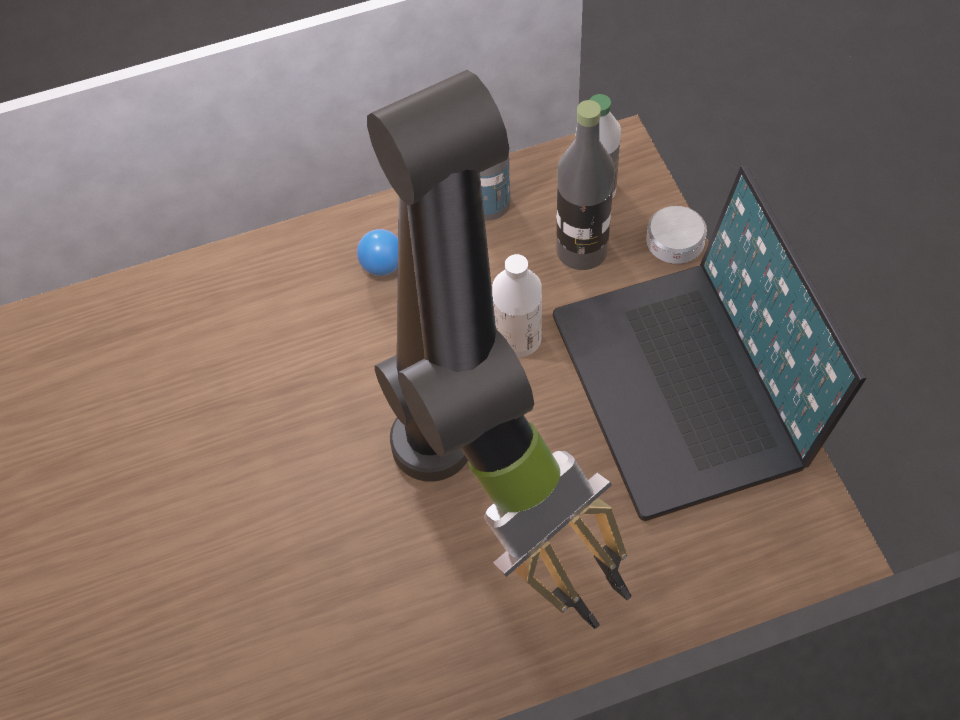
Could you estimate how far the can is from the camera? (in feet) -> 6.3 feet
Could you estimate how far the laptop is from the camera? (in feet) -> 6.0 feet
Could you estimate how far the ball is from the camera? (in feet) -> 6.2 feet
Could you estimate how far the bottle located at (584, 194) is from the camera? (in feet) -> 5.8 feet
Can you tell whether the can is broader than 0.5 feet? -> no
